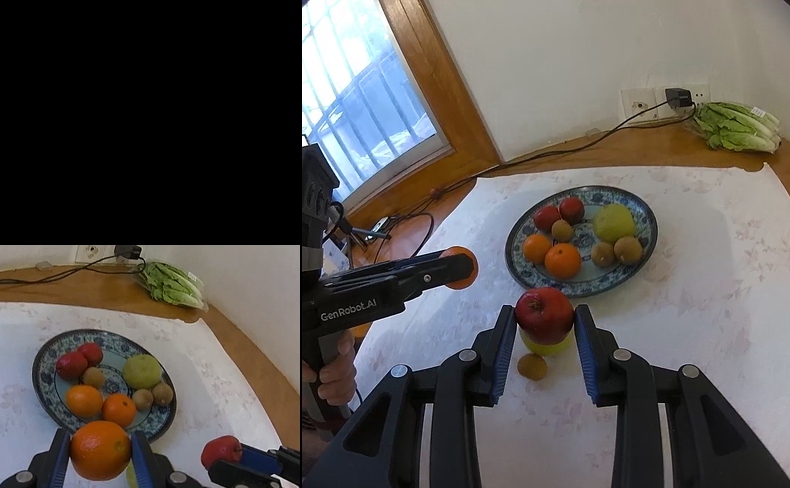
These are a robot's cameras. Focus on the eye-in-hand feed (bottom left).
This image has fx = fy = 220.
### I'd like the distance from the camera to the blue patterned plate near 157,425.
Seen from the camera, the blue patterned plate near 157,425 lies at a depth of 24.4 cm.

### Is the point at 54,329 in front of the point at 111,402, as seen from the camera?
No

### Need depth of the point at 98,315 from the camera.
From the lens, the point at 98,315 is about 37.5 cm away.

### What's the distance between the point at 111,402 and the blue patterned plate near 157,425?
The straight-line distance between the point at 111,402 and the blue patterned plate near 157,425 is 6.6 cm.

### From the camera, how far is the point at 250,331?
The depth at the point at 250,331 is 70.8 cm.

